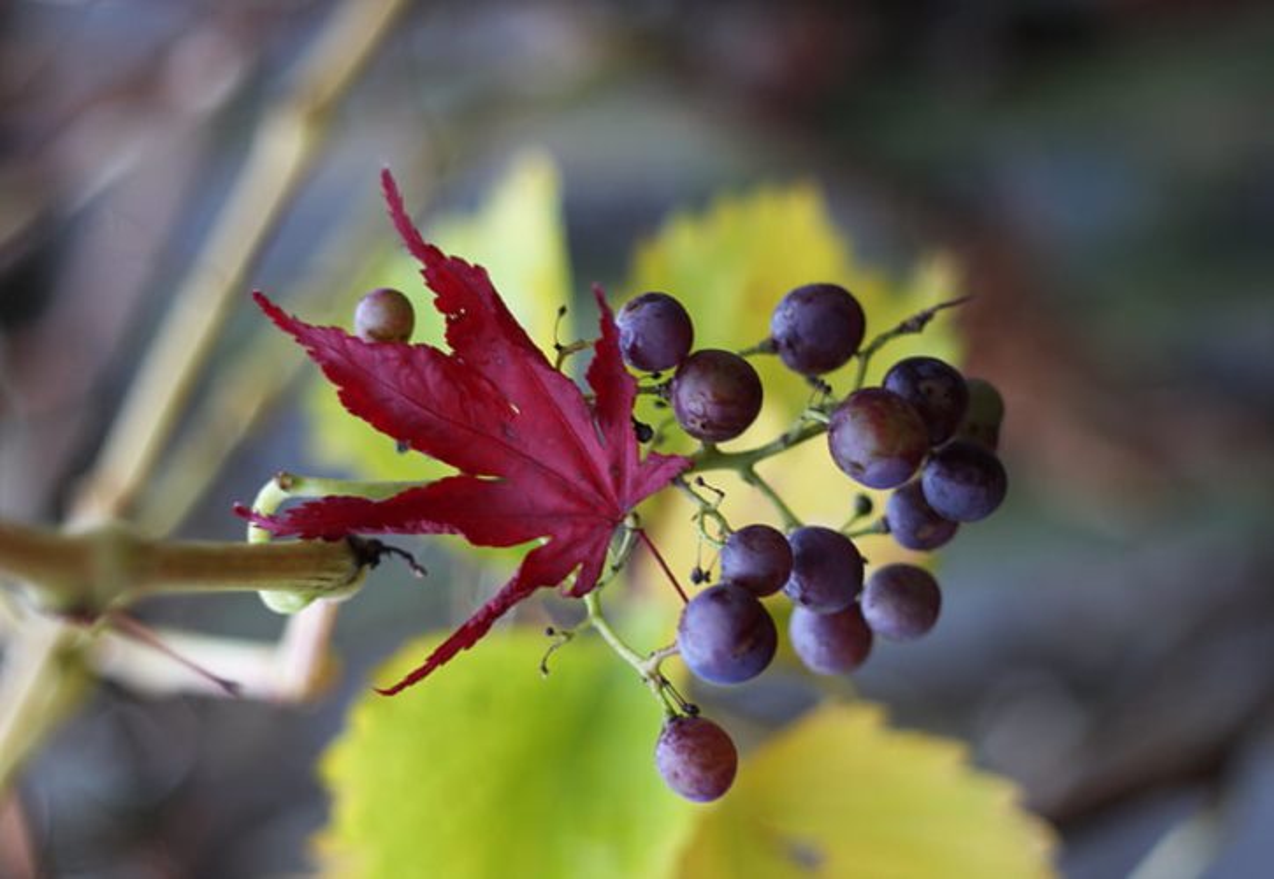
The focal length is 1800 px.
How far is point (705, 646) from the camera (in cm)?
20.1
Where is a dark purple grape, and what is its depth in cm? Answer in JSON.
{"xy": [726, 635], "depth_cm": 20.0}
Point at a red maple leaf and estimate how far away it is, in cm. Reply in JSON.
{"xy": [485, 438], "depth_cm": 20.4}
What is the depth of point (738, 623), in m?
0.199
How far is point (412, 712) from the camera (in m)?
0.280
